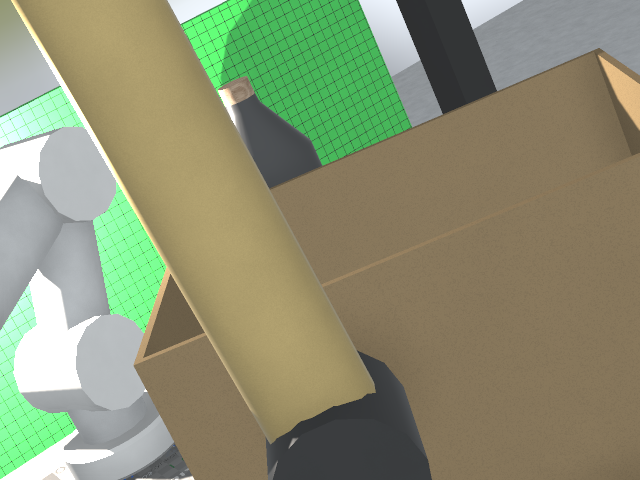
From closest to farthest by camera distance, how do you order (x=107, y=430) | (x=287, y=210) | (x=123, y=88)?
(x=123, y=88)
(x=287, y=210)
(x=107, y=430)

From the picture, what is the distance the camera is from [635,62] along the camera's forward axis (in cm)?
443.0

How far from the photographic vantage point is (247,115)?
1.06 metres

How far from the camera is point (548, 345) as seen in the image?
0.77 m

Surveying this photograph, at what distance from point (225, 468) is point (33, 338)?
449 millimetres

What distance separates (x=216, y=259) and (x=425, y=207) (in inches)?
17.53

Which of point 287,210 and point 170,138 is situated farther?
point 287,210

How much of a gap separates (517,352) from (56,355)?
1.755 ft

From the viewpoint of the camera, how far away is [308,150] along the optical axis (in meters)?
1.07

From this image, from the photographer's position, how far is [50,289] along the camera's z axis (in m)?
1.15

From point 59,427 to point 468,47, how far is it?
2.16m

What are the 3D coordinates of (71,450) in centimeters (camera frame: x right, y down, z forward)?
(-25.3, 21.4, 119.1)

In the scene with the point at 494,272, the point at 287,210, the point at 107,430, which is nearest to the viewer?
the point at 494,272

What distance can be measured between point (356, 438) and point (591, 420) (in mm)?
214

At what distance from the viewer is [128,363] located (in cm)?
116.4

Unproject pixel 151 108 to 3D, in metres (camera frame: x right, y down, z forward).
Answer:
(-0.087, -0.068, 0.604)

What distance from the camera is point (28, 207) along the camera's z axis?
1.11 meters

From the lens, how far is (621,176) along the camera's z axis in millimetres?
735

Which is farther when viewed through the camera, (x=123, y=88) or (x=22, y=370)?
(x=22, y=370)

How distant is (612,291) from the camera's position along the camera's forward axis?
2.490ft

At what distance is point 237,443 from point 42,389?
42.9 cm

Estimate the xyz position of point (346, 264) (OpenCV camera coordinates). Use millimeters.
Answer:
(24, 22, 1063)
